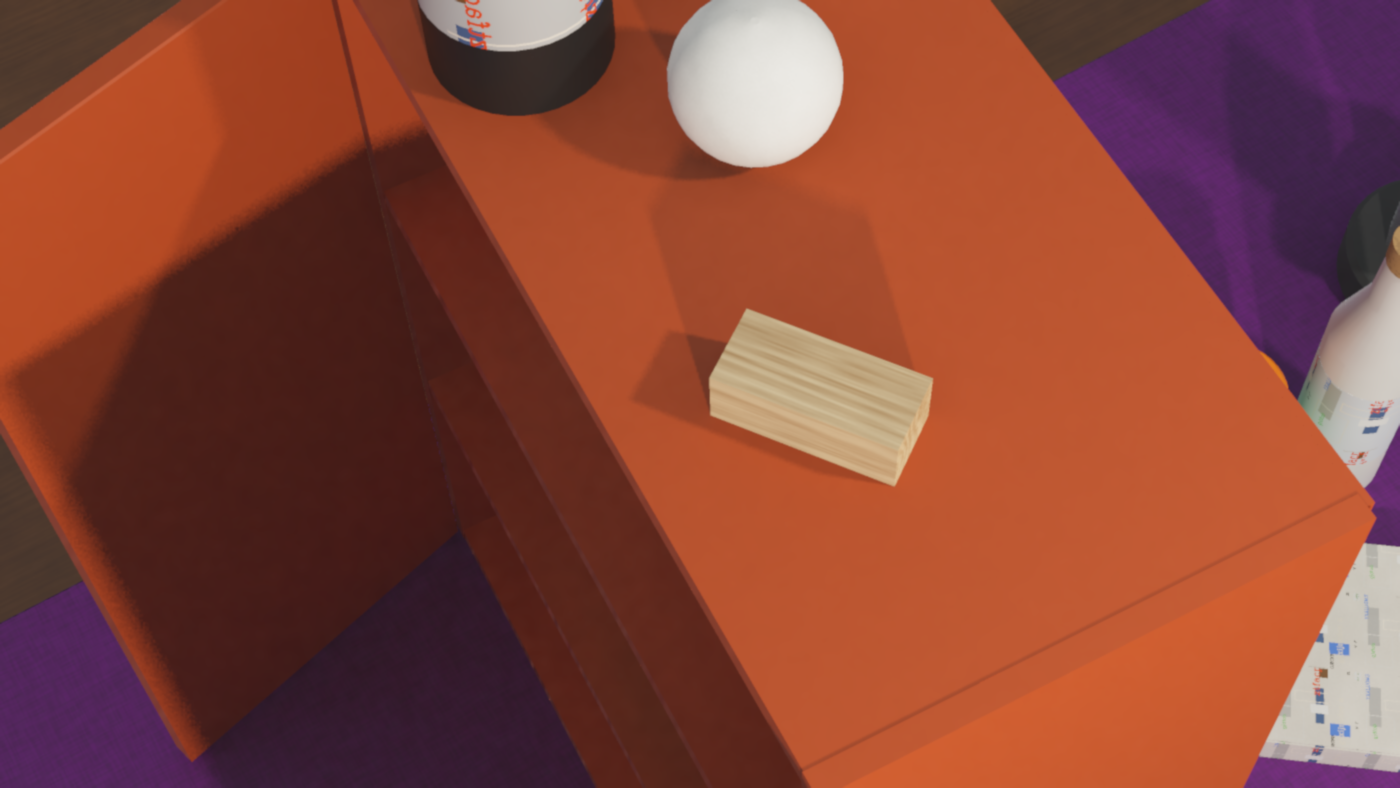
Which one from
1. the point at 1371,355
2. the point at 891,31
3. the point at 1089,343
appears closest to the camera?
the point at 1089,343

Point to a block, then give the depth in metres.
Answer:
[820, 396], 0.805 metres

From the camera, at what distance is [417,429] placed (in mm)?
1293

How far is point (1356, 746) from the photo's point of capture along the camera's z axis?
1308 mm

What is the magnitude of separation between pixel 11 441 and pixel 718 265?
35.7 cm

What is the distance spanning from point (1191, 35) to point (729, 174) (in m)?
0.81

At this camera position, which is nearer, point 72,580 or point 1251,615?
point 1251,615

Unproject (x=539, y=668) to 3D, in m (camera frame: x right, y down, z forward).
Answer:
(-0.095, 0.162, 1.357)

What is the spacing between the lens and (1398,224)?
1445 mm

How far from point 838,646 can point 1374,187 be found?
2.901ft

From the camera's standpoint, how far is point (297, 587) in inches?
51.28

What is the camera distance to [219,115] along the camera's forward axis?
983 mm

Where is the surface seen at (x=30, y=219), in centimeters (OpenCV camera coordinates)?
(-27.2, -7.1, 93.3)

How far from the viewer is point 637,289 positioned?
86.1 centimetres

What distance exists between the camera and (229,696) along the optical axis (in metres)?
1.32

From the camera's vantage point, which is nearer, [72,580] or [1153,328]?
[1153,328]

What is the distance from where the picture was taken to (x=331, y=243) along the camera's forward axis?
1.11 metres

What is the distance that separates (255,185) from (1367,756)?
28.01 inches
